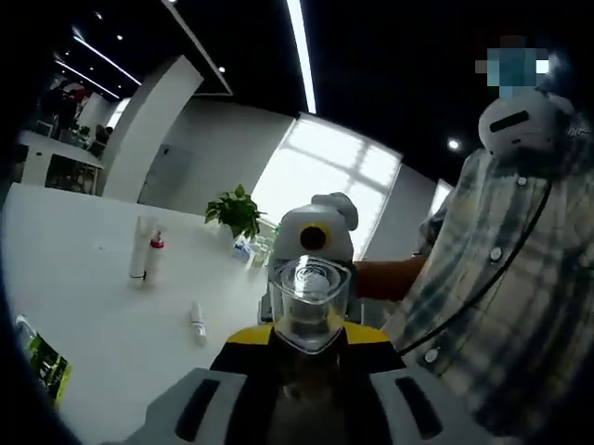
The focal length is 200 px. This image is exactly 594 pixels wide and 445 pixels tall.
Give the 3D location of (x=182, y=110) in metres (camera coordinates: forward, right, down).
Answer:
(2.734, -2.456, -2.466)

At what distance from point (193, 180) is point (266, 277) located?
8.462 ft

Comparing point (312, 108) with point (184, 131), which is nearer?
point (312, 108)

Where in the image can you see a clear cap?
(309, 307)

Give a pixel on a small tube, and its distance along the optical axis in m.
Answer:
[196, 325], 0.357 m

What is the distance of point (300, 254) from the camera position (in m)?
0.175

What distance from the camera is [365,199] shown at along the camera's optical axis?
2606mm

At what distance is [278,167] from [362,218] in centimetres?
137.9

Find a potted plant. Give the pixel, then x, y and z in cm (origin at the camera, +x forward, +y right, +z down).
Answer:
(238, 209), at (114.9, -41.6, -15.7)

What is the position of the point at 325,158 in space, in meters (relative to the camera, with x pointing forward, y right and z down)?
(2.650, 0.278, -1.097)

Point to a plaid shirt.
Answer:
(491,307)

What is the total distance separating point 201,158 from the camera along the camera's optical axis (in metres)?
2.682

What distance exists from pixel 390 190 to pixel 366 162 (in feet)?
1.746

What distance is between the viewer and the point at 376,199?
8.527ft

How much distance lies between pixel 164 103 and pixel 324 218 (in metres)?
3.027

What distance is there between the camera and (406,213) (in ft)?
8.403

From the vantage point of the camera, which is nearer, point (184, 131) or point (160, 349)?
point (160, 349)

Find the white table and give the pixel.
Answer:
[83, 307]

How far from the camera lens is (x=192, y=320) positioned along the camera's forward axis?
0.373 metres

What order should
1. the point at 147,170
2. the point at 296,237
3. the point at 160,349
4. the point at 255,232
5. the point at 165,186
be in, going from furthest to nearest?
the point at 165,186 > the point at 147,170 > the point at 255,232 > the point at 160,349 > the point at 296,237

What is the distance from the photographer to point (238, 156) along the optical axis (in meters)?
2.669

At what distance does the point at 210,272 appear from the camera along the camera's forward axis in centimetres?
69.2
